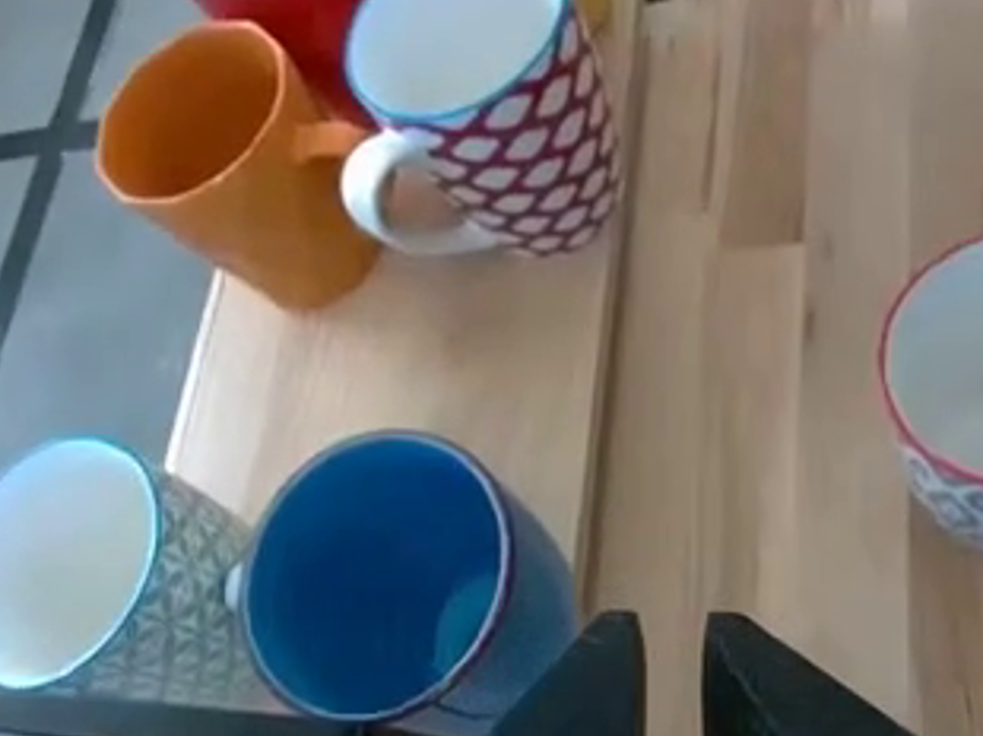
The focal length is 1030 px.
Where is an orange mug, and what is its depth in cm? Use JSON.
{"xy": [258, 188], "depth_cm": 38.7}
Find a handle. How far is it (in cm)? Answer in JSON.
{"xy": [385, 150], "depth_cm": 35.5}
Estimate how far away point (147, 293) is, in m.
1.774
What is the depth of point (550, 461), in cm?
40.2
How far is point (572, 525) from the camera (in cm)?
38.9
